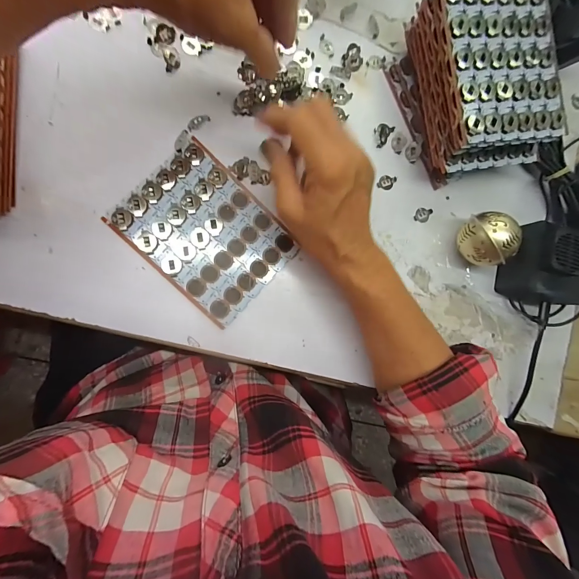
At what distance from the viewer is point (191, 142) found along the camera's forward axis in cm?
28.3

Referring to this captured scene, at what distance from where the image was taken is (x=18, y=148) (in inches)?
10.14

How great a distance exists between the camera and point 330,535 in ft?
0.61

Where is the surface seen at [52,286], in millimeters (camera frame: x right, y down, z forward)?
(-211, -3, 261)

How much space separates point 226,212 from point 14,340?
1.02 metres

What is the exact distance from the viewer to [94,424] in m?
0.22

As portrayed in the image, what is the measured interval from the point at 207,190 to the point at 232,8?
137 mm

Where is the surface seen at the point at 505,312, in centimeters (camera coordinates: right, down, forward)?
(25.2, 2.7, 34.2)

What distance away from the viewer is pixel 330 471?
0.21 metres

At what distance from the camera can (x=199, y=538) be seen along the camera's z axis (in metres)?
0.17

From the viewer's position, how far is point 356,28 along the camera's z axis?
32.1 centimetres

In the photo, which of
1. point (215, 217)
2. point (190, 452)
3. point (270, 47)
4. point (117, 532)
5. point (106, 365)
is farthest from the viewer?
point (106, 365)

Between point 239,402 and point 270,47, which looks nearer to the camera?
point 270,47

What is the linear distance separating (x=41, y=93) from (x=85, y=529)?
0.34 m

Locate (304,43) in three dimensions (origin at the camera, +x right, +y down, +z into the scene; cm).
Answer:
(1.6, -25.8, 30.8)

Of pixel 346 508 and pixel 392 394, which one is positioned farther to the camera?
pixel 392 394

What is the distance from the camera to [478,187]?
1.121 ft

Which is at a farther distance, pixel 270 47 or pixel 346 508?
pixel 270 47

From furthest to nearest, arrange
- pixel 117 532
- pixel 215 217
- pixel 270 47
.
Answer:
pixel 215 217, pixel 270 47, pixel 117 532

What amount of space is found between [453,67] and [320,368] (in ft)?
1.01

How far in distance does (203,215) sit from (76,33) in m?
0.20

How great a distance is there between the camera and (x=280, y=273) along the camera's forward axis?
295 mm

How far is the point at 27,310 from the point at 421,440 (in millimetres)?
370
